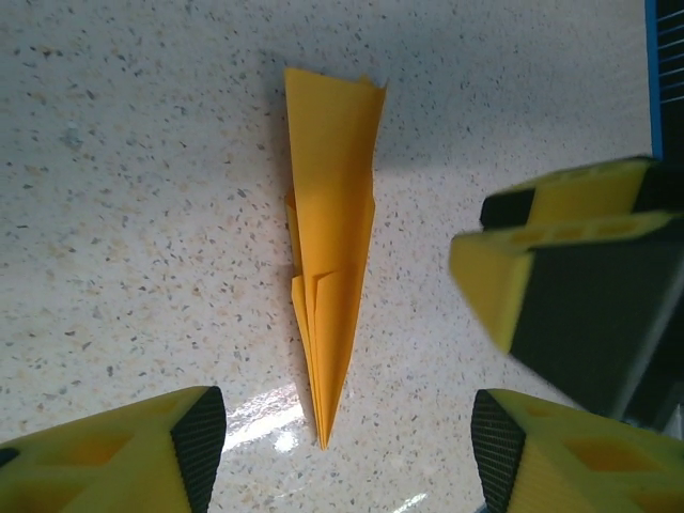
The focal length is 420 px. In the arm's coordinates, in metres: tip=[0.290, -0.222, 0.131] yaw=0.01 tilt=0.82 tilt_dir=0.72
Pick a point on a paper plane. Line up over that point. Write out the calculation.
Paper plane: pixel (333, 267)
Spot straight below the gripper: (183, 336)
Error right in the picture ≈ 0.077 m
Error up in the picture ≈ 0.030 m
Picture right, in the arm's axes = (cos(yaw), sin(yaw)) = (cos(0.01), sin(0.01)) = (1.000, 0.010)
Picture up, in the arm's axes = (-sin(yaw), cos(yaw)) = (-0.010, 1.000)
Move = error right × picture right + error up × picture up = 0.077 × (1.000, 0.010) + 0.030 × (-0.010, 1.000) = (0.077, 0.031) m
Goal = tip + move = (0.290, -0.222) + (0.077, 0.031) = (0.367, -0.191) m
Length of the move = √(0.077² + 0.031²) = 0.083 m
Lined up before moving (within 0.02 m)? 0.083 ≥ 0.02, so no
